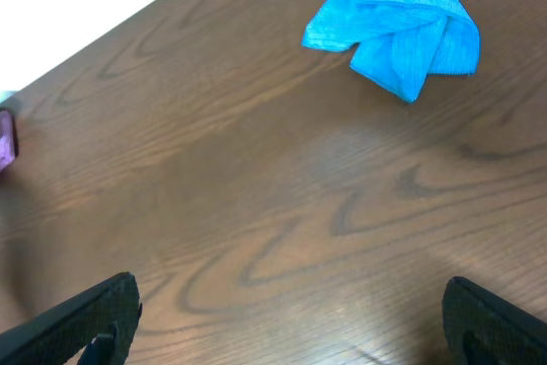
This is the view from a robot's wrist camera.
To center on the blue cloth at 415,34, the arm must translate right.
In the wrist view, the vertical jog that puts the tool tip in line with the blue cloth at 415,34 is 67 mm up.
Measured along the approach axis, the fingertips are short of the blue cloth at 415,34 by 373 mm.
